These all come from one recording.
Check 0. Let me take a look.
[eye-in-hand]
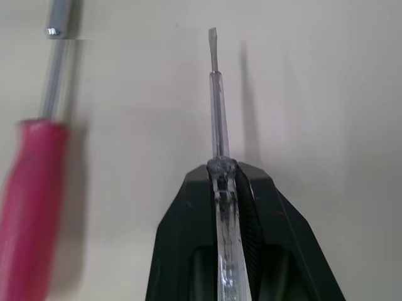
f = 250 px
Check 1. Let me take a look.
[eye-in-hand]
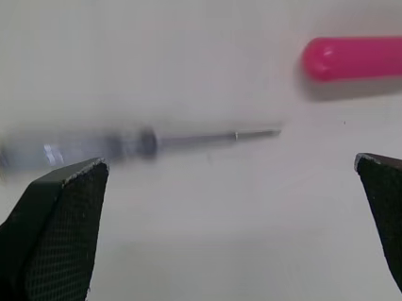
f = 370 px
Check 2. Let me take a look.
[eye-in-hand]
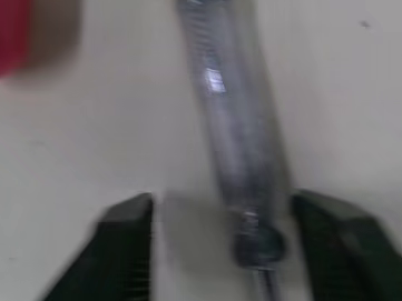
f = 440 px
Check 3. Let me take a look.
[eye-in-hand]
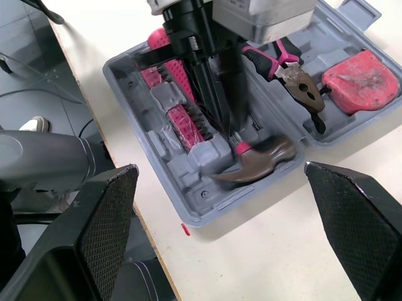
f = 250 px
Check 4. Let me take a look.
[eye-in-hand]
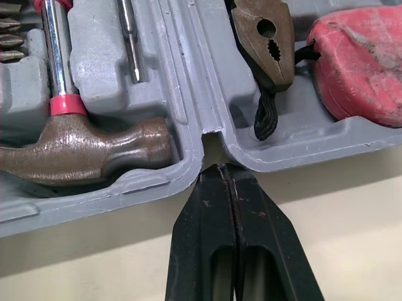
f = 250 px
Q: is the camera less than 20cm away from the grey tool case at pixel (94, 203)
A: Yes
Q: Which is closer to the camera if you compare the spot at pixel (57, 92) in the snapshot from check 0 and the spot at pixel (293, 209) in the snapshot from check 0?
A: The spot at pixel (293, 209) in the snapshot from check 0
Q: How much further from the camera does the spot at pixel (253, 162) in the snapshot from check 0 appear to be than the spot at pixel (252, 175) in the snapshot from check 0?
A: Roughly 4.1cm
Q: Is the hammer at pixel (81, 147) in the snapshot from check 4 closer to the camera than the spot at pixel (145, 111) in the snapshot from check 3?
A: Yes
